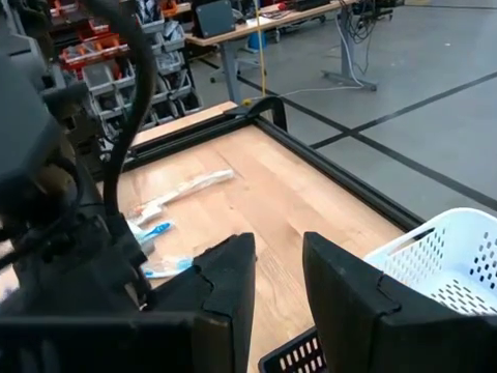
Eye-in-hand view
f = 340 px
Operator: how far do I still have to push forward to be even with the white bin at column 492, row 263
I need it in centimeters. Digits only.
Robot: 18.4
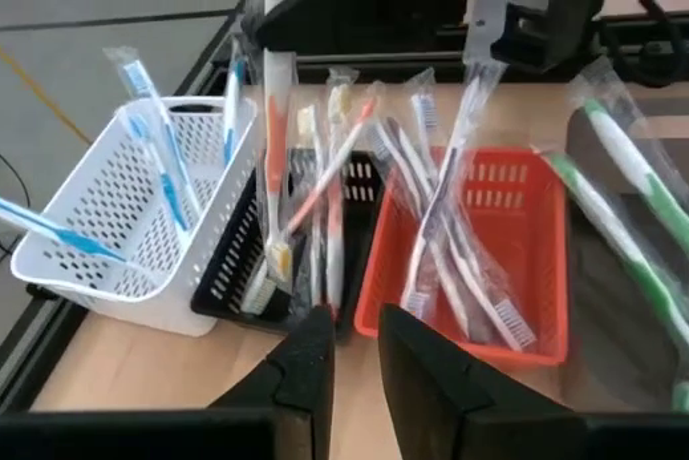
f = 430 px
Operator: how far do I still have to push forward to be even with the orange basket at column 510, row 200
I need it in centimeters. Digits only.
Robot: 21.7
